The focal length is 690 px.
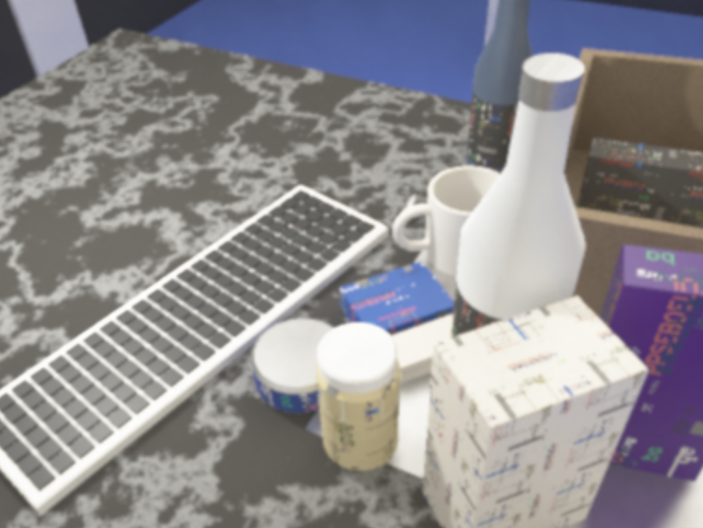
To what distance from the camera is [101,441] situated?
1.784ft

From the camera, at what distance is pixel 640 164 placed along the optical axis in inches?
26.32

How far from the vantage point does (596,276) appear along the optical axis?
0.600 m

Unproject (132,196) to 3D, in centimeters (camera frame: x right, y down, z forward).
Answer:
(-26.6, -8.2, 83.0)

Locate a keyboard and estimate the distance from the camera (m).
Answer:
(164, 344), 0.621 m

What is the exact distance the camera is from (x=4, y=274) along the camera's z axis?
730 millimetres

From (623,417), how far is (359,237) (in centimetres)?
36.7

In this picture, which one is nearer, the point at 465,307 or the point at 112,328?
the point at 465,307

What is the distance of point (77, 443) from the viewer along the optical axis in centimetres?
54.2

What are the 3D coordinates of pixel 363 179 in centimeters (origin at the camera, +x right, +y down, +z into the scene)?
(1.3, -10.0, 83.5)

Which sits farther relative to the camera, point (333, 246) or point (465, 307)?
point (333, 246)

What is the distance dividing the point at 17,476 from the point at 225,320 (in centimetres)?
22.2

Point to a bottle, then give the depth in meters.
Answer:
(501, 73), 0.700 meters

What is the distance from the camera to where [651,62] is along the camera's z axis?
0.762 m

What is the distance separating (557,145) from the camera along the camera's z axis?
1.274 ft

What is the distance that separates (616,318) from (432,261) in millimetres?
287

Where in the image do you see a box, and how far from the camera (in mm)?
(692, 348), 438 mm

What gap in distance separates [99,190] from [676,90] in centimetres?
66.3

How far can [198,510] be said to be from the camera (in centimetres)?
51.3

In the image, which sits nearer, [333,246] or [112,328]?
[112,328]
